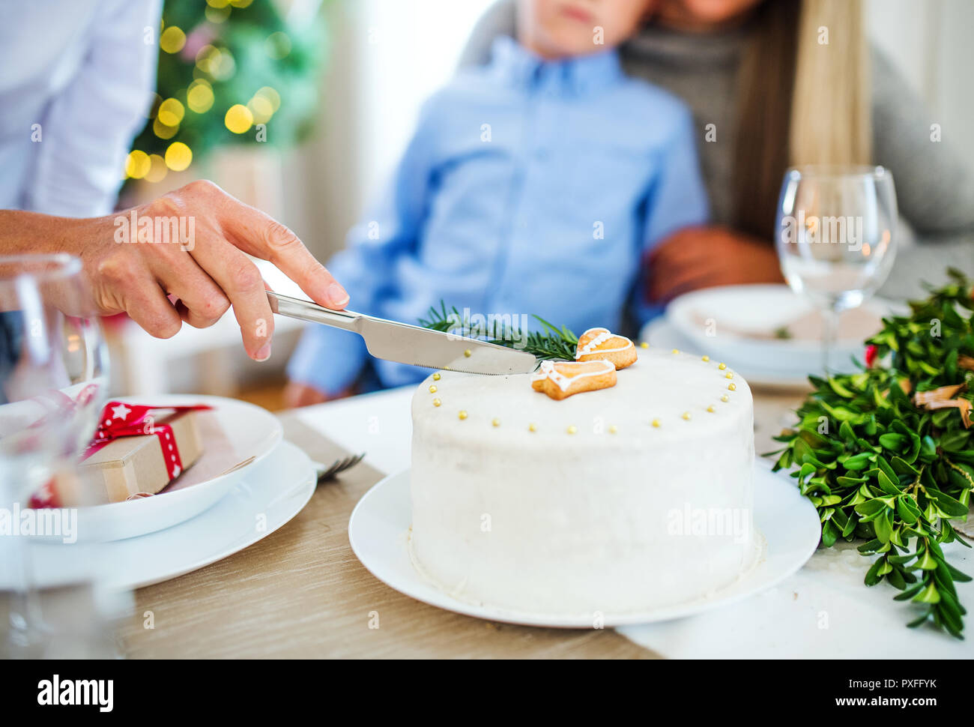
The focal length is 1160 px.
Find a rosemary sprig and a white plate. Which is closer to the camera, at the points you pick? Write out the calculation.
Rosemary sprig: at (506, 334), depth ≈ 76.7 cm
White plate: at (399, 572), depth ≈ 63.8 cm
Comparison: 63.8 < 76.7
Answer: white plate
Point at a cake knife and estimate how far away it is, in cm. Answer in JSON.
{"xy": [411, 341], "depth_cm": 70.0}
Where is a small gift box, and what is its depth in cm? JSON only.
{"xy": [129, 456], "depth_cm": 68.4}
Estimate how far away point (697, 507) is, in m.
0.622
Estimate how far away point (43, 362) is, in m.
0.538
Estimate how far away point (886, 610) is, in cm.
63.4
